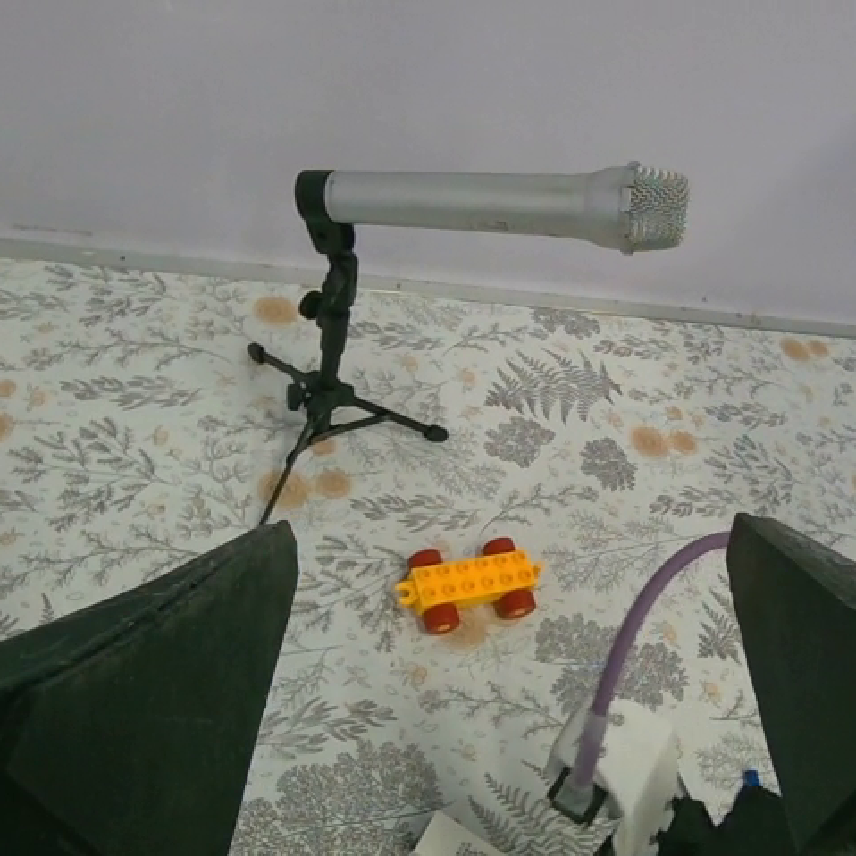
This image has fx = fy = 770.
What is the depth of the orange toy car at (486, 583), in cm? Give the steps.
Real size ≈ 10.8 cm
Edge pixels: (398, 597), (536, 576)
Size in the image = √((536 - 398)² + (597 - 576)²) = 140 px
Distance from the camera = focal length · real size / size in the image = 770 · 10.8 / 140 = 59.4 cm
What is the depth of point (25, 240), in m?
0.697
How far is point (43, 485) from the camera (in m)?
0.567
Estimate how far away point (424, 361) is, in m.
0.755
